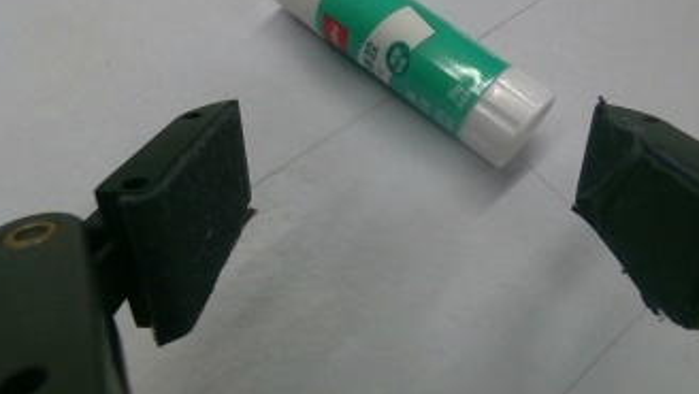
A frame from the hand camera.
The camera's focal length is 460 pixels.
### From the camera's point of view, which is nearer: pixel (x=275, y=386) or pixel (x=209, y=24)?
pixel (x=275, y=386)

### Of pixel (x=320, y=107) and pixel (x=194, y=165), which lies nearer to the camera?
pixel (x=194, y=165)

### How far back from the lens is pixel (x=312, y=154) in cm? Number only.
13.8

